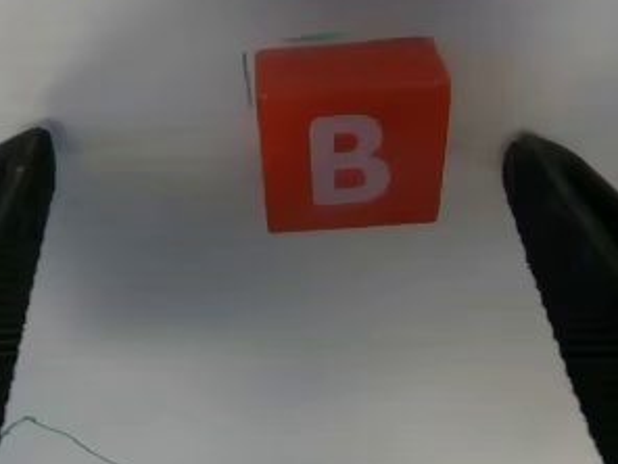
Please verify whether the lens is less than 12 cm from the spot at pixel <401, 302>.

no

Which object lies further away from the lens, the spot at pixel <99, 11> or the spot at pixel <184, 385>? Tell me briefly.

Farther: the spot at pixel <184, 385>

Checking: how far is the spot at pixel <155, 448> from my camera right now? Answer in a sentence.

I'd say 19.1 cm.

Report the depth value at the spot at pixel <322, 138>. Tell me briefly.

10.8 cm from the camera.

